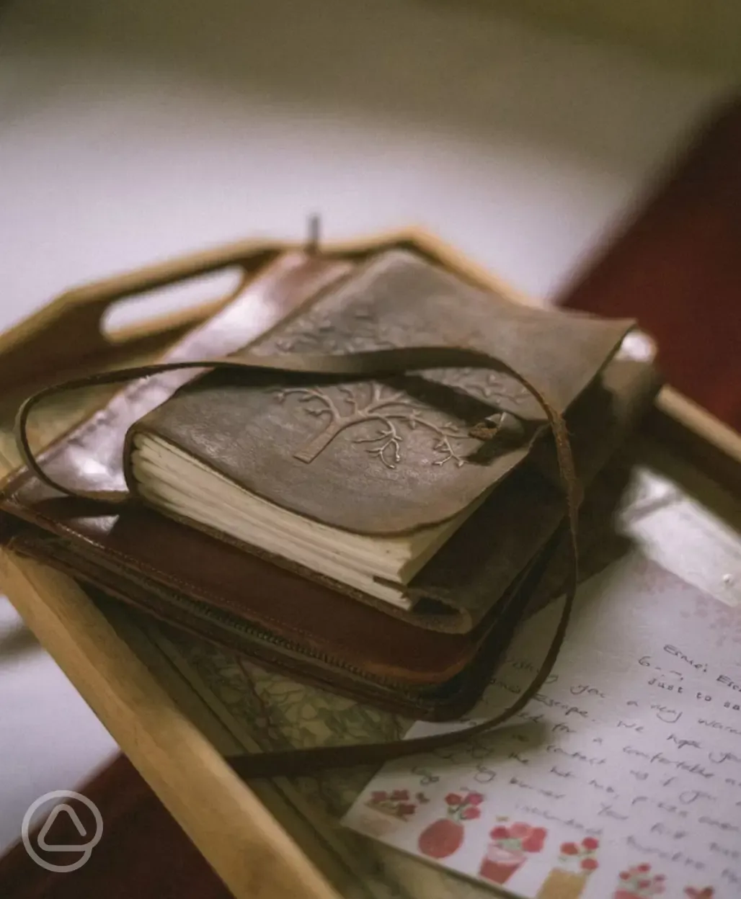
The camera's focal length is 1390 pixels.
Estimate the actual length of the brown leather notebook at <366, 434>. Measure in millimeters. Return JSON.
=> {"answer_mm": 170}
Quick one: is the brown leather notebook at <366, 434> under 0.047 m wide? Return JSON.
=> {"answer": false}
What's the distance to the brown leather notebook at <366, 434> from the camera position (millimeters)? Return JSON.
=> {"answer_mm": 475}
